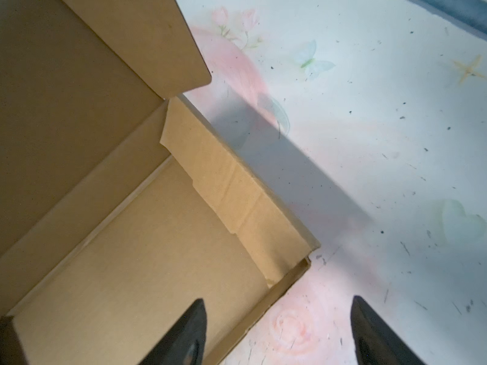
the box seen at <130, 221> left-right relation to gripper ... left
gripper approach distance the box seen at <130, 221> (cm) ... 11
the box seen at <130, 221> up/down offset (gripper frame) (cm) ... 3 down
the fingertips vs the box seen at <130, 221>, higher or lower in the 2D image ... lower
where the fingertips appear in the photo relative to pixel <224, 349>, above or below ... above
